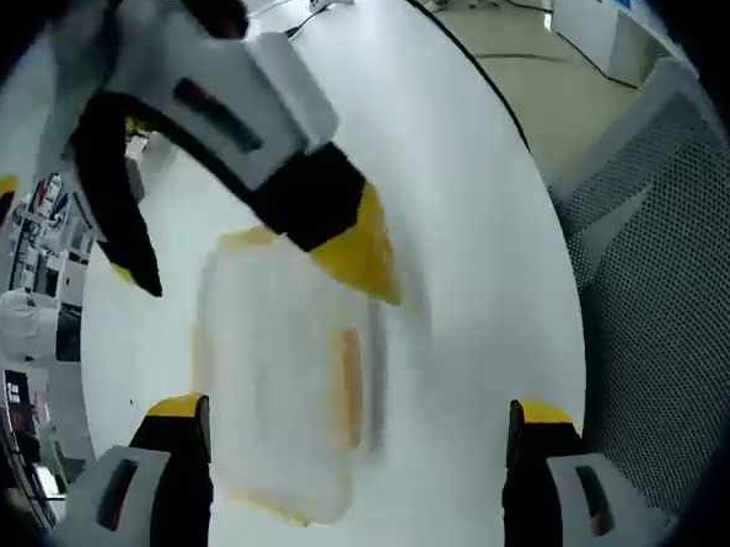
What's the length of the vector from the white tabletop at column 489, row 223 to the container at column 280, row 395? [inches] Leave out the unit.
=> 8.7
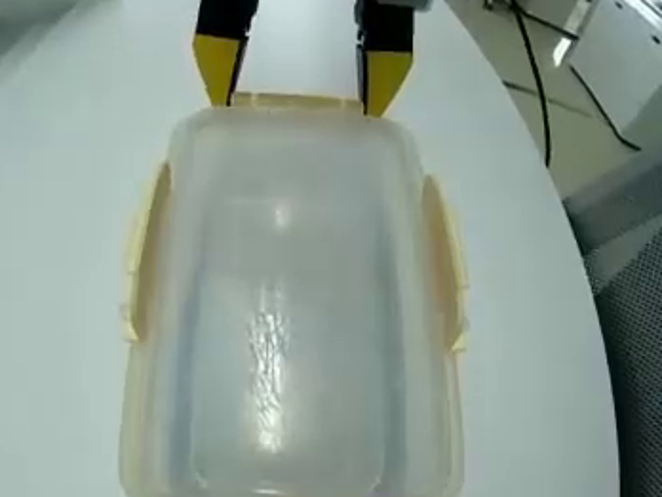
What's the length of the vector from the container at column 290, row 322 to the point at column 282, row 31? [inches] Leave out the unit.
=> 12.4
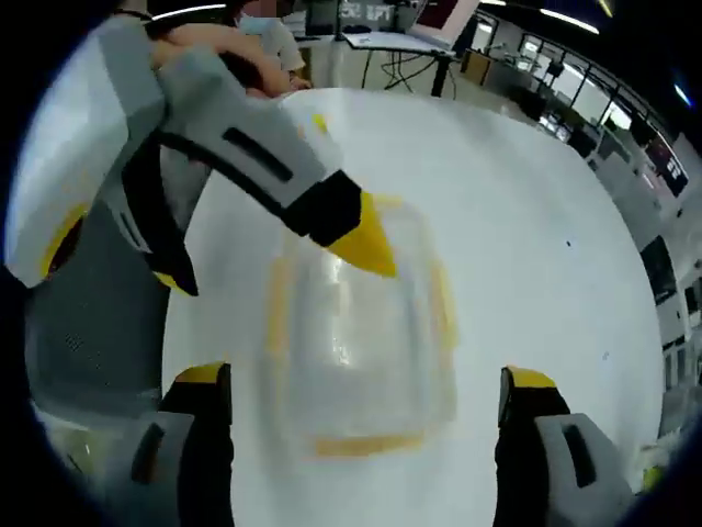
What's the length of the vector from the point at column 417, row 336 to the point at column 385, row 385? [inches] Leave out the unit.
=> 2.1
